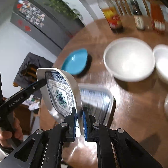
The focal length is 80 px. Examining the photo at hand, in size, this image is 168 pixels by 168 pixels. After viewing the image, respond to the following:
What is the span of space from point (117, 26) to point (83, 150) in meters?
0.471

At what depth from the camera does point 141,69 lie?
179mm

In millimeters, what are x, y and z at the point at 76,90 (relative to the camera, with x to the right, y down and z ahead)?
(-10, 10, 111)

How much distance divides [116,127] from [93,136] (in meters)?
0.138

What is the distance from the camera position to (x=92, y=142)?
176 millimetres

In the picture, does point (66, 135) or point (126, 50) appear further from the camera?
point (126, 50)

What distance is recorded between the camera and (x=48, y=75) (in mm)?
175

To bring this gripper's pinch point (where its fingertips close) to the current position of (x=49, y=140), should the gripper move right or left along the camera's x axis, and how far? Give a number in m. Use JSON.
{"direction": "left", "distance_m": 0.022}

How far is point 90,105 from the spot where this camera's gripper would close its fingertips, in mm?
101

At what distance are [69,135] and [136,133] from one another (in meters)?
0.172

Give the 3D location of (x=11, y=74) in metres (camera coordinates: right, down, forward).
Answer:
(-1.471, -0.219, 1.122)

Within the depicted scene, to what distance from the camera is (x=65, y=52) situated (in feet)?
1.468

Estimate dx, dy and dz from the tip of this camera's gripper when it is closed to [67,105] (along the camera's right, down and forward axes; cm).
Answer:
(-2.8, 0.4, 3.7)

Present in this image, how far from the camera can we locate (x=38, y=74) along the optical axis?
184mm

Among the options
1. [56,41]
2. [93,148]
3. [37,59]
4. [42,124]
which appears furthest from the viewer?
[56,41]

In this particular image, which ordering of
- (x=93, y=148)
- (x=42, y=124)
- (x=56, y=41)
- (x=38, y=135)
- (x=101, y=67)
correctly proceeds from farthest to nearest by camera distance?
(x=56, y=41)
(x=42, y=124)
(x=101, y=67)
(x=93, y=148)
(x=38, y=135)

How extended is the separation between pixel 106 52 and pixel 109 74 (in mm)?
70

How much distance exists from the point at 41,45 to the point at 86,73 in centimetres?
175.1

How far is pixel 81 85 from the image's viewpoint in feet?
0.913

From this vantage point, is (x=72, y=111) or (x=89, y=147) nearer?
(x=72, y=111)

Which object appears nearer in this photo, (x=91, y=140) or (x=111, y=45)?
(x=91, y=140)

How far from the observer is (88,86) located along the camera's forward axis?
0.857 feet

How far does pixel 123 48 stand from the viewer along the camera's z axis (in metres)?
0.211

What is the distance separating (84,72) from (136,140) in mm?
280

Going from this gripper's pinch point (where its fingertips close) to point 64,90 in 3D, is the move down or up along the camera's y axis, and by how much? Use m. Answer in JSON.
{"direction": "up", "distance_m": 0.031}

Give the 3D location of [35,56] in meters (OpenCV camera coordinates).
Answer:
(-0.571, -0.339, 0.779)

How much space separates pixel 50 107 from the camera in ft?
0.720
